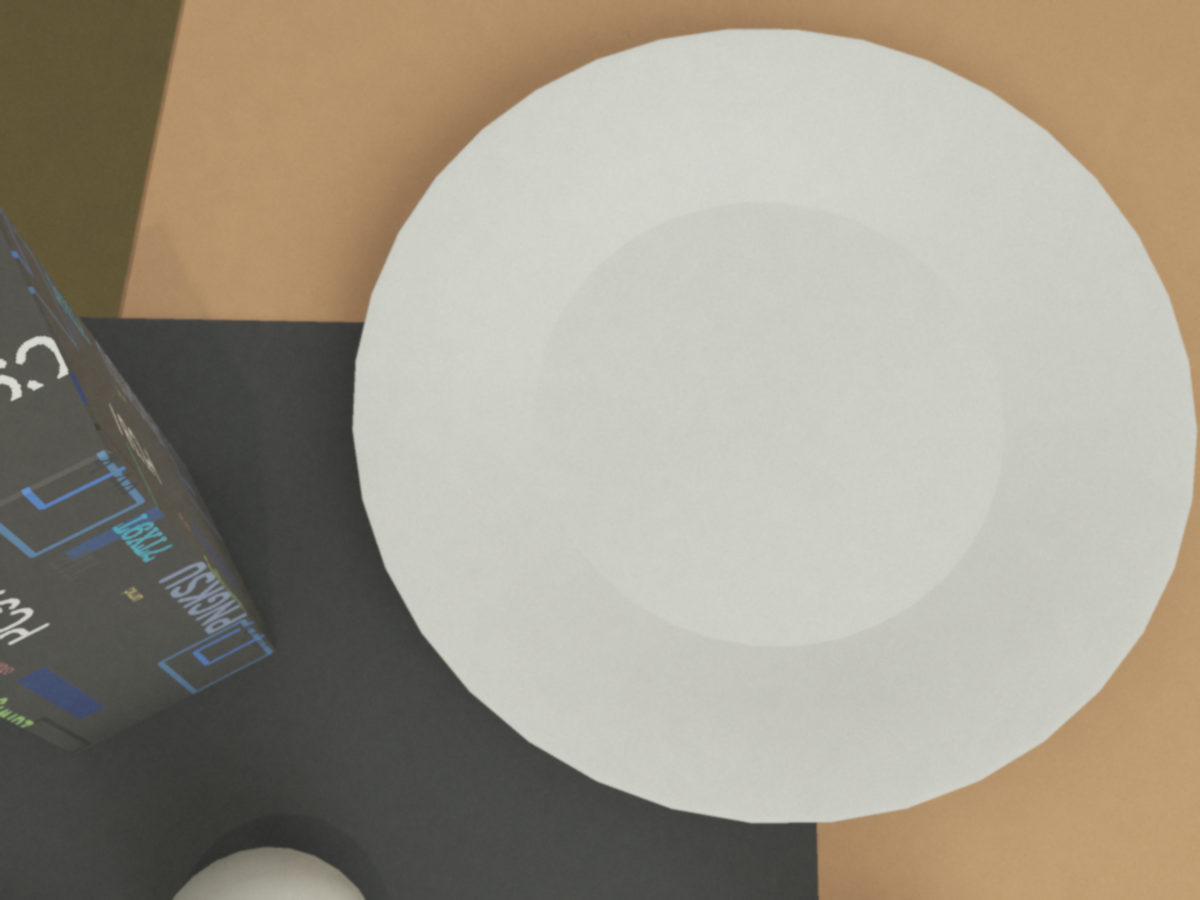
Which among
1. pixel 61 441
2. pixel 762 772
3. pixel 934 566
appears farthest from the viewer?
pixel 934 566

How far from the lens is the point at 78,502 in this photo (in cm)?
36.3

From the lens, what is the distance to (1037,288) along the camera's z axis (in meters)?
0.567

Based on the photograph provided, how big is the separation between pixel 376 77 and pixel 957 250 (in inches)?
8.24

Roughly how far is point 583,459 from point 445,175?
0.104m

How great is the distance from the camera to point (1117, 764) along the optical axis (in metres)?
0.529

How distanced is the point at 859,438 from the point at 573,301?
0.104 m

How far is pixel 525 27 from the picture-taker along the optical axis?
60.9 cm

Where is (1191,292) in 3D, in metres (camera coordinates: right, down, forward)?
(0.199, -0.053, 0.579)

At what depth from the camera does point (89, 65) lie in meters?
1.463

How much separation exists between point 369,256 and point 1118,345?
24.8cm

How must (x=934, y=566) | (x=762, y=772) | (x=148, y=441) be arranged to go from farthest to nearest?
(x=934, y=566) → (x=762, y=772) → (x=148, y=441)

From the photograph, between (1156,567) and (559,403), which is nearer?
(1156,567)

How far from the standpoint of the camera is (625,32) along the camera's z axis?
609 mm

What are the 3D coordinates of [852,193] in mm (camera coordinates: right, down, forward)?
(85, -87, 582)

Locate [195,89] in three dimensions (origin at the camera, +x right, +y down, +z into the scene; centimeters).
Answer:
(-14.1, -12.6, 60.0)

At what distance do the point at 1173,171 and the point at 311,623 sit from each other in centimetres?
32.9

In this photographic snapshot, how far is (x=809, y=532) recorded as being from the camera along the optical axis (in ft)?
1.794

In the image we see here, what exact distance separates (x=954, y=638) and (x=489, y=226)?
0.200 metres

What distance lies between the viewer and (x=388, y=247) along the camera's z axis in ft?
1.910

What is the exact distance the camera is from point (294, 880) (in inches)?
18.25

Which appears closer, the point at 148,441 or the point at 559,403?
the point at 148,441
